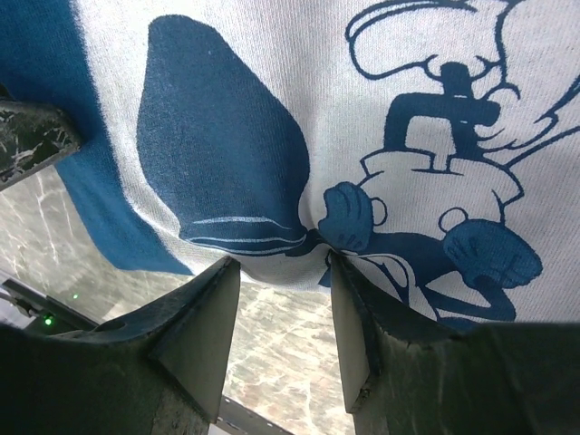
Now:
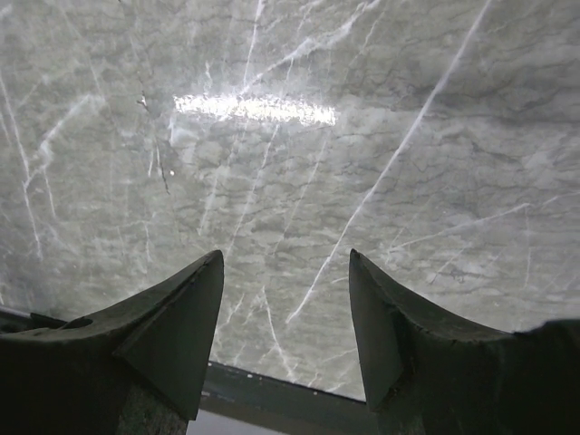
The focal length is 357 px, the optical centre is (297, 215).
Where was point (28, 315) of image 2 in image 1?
[44, 297]
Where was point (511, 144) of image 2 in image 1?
out of view
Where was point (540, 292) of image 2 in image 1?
out of view
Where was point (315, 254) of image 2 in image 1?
hidden
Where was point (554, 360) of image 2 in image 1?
on the gripper
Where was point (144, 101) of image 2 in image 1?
hidden
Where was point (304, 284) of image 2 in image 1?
hidden
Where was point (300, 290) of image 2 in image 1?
hidden
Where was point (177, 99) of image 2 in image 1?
hidden
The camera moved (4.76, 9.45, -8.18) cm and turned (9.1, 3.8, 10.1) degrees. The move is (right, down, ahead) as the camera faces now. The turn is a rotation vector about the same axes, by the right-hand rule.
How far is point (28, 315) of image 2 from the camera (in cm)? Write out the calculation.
Same point in image 1: (44, 297)
Lens distortion: small
Without the rotation = (44, 297) rotated by (-9.1, -3.8, -10.1) degrees = (15, 417)
Disparity in y = 417 - 315 = 102 px
Pixels from centre = 417 - 215 = 202 px
Depth = (focal length * move down - pixels from centre * move ahead) / disparity = (357 * 9.45 - 202 * (-8.18)) / 102 = (3373.65 - (-1652.36)) / 102 = 5026.01 / 102 = 49.3 cm
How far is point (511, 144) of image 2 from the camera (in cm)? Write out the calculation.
Same point in image 1: out of view, so can't triangulate
Depth by eye: about 19.8 cm
